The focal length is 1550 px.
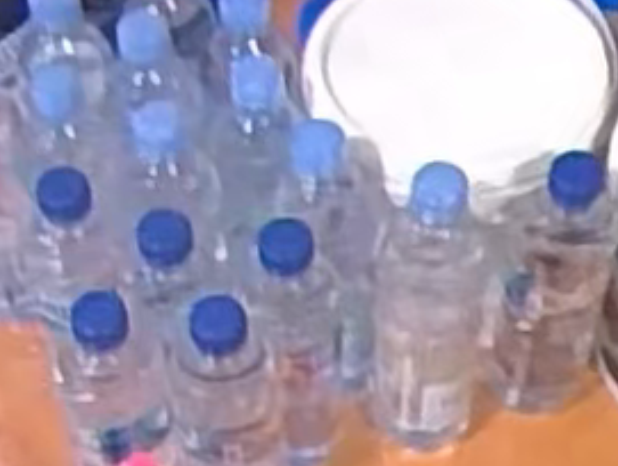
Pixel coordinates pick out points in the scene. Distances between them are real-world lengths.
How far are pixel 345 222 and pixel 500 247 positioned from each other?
101 millimetres

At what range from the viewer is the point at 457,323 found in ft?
3.220

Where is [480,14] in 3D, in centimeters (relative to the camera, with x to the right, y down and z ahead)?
(11.9, -15.1, 110.8)

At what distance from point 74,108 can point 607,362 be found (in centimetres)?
40.9

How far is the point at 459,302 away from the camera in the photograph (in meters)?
0.972

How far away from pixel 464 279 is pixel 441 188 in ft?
0.458

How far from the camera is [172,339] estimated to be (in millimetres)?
950

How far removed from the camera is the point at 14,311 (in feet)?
3.805

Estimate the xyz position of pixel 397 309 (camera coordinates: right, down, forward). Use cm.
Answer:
(5.8, 5.0, 101.8)

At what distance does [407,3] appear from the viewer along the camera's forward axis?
1.104 m

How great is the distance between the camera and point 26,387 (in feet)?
3.767

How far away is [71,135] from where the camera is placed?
39.34 inches

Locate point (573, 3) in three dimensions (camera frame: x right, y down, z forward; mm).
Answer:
(185, -160, 1114)

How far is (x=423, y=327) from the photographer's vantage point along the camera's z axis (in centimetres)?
100.2

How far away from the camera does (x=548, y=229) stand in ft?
3.231

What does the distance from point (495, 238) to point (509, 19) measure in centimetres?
18.9
